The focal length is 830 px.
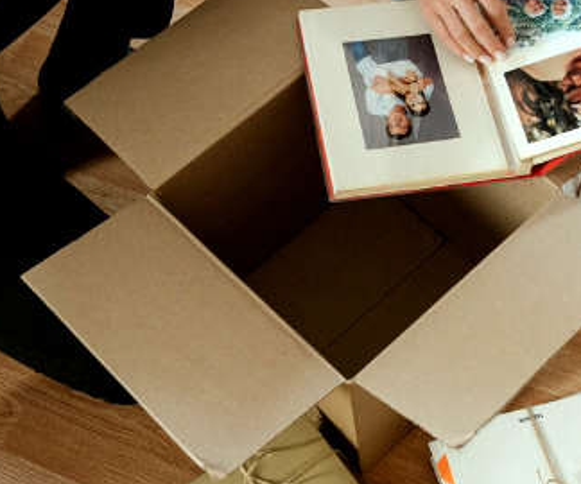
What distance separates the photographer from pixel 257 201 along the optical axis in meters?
0.88

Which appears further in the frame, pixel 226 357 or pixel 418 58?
pixel 418 58

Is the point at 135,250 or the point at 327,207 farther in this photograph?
the point at 327,207

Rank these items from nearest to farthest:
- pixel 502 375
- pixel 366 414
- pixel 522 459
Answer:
pixel 502 375
pixel 366 414
pixel 522 459

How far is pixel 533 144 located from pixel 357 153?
15 centimetres

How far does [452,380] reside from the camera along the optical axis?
0.59 m

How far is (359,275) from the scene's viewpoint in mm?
971

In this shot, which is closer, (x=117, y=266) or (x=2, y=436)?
(x=117, y=266)

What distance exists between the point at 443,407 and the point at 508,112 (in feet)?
0.92

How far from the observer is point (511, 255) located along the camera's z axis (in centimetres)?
64

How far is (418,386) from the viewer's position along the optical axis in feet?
1.94

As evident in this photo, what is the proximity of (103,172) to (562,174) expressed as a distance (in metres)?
0.67

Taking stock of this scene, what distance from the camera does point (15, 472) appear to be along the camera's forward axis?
1016mm

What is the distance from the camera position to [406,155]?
72 centimetres

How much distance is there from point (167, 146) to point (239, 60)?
11 cm

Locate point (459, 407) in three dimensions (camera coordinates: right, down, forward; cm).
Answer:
(12, 11, 58)

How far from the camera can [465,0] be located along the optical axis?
74cm

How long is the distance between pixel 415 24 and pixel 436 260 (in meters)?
0.30

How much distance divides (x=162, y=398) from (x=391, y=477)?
46 centimetres

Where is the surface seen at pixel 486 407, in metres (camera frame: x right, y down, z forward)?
(0.14, 0.11, 0.58)

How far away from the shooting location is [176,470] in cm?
101

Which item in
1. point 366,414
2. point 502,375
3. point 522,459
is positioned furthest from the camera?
point 522,459

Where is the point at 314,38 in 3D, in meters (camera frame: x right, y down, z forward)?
(0.02, -0.18, 0.75)
